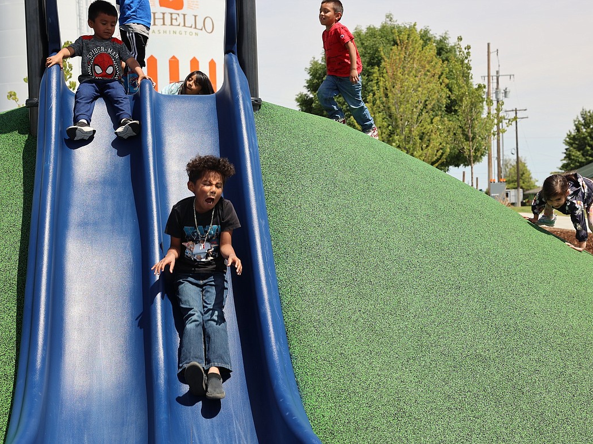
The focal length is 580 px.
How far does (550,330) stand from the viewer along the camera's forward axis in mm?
5088

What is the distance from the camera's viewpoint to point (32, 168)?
5883mm

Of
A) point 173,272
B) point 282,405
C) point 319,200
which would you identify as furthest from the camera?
point 319,200

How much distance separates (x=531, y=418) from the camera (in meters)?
4.12

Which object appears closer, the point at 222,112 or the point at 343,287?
the point at 343,287

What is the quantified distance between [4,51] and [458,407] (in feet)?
64.6

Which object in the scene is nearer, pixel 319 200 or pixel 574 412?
pixel 574 412

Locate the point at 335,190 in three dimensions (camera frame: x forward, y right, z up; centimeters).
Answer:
(621, 42, 34)

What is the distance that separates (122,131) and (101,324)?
208 cm

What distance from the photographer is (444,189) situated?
728 centimetres

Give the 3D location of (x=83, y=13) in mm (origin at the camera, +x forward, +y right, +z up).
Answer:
(17717, -6497, 6359)

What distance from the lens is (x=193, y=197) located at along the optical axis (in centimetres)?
449

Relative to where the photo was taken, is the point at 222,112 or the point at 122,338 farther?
the point at 222,112

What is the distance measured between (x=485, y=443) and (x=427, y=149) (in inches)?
606

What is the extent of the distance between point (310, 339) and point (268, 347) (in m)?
0.54

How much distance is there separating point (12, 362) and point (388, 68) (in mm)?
16584

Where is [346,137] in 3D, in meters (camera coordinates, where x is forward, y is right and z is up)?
(7.53, 0.65, 1.11)

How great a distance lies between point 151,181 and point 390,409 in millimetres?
2638

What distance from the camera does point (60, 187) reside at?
202 inches

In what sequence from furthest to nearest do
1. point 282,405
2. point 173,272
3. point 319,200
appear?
point 319,200
point 173,272
point 282,405

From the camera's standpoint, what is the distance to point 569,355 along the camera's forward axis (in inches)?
190

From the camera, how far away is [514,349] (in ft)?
15.6

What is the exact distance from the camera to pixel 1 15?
1895cm
